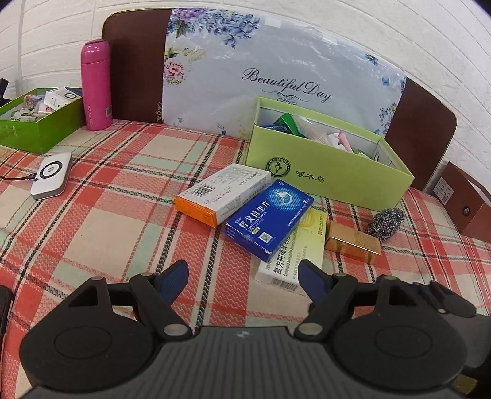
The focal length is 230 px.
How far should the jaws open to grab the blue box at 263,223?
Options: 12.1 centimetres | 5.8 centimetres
5.8 centimetres
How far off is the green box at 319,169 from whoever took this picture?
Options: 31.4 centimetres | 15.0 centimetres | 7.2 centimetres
31.4 centimetres
